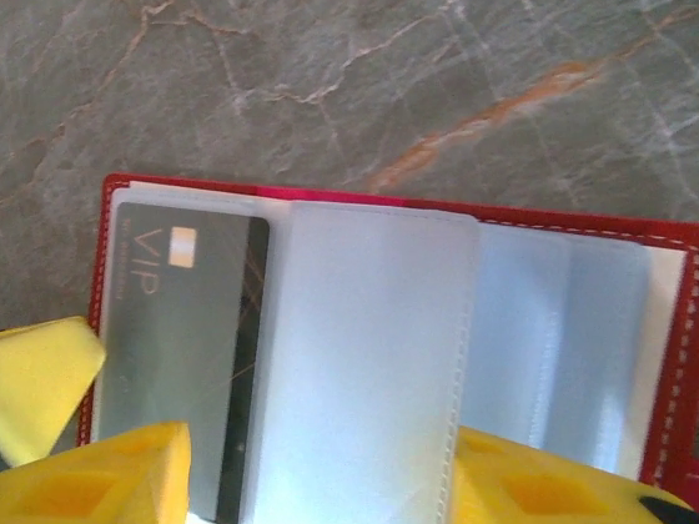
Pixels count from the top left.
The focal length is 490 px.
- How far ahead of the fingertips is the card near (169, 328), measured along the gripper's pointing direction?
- 4.7 centimetres
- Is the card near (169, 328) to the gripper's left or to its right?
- left
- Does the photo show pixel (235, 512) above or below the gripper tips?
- below
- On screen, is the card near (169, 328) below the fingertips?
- no
